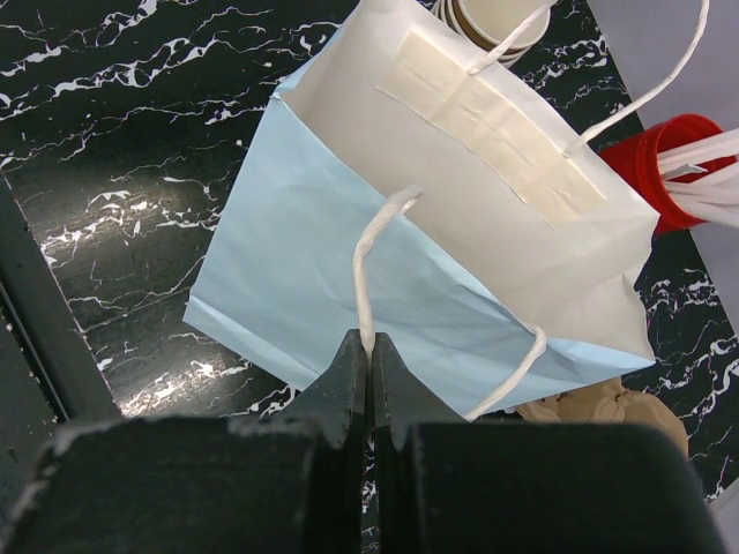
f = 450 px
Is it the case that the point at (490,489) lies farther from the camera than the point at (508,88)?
no
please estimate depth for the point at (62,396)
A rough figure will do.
approximately 38 centimeters
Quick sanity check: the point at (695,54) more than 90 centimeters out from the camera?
no
